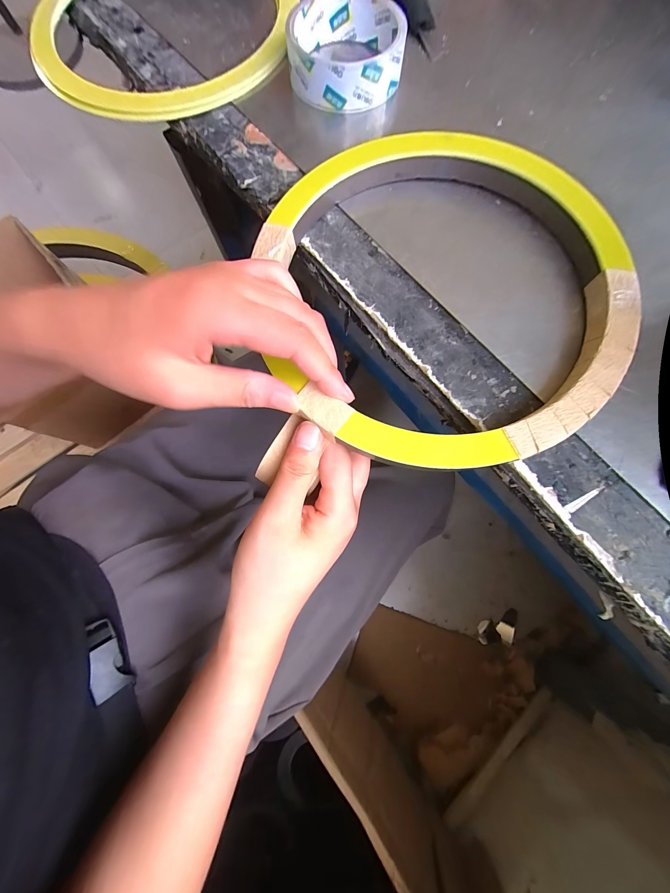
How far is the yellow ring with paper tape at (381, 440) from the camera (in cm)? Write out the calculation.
Endpoints: (252, 258), (633, 258)
Real span ~ 23.5 cm
Apparent span = 633 - 252 = 381 px
Focal length ~ 300 px
Depth = focal length * real span / apparent span = 300 * 23.5 / 381 = 18.5 cm
